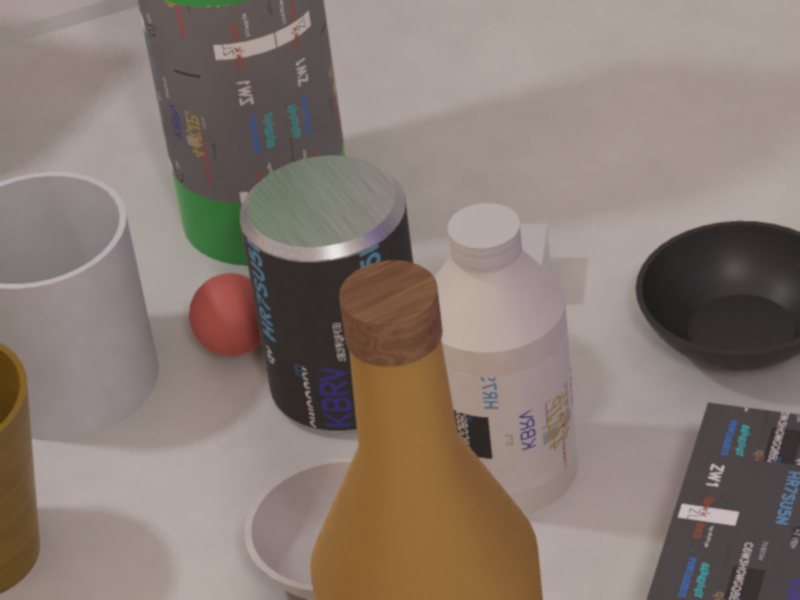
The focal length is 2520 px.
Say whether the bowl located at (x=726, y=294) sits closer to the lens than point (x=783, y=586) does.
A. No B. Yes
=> A
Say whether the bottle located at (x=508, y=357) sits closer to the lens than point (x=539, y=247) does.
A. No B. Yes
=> B
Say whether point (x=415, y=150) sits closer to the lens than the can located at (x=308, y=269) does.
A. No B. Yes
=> A
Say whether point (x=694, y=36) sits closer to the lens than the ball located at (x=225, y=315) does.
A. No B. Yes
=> A
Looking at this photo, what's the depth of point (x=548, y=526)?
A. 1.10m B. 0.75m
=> A
